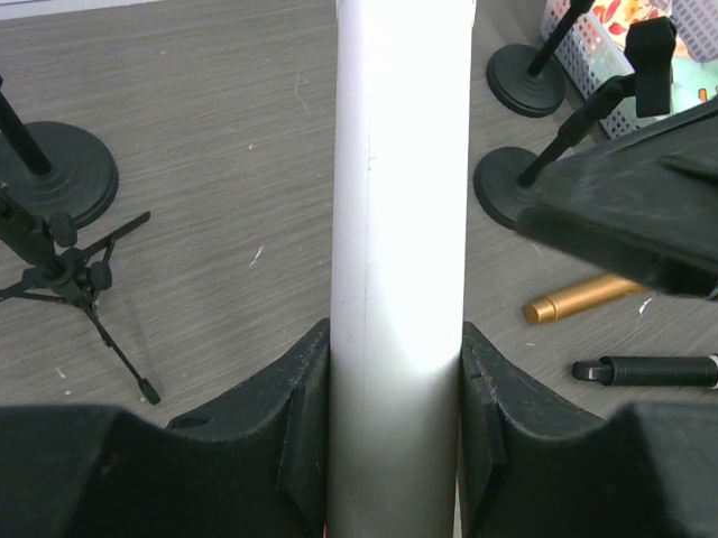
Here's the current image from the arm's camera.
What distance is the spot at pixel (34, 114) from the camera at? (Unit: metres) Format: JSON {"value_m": 0.487}
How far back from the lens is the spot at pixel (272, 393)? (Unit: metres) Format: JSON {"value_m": 0.089}
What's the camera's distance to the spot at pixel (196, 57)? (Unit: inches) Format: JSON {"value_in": 21.5}
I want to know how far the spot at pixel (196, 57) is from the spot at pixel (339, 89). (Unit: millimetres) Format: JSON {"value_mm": 502}
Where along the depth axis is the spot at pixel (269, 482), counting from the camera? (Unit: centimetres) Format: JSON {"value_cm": 7.1}
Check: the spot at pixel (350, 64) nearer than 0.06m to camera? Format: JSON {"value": false}
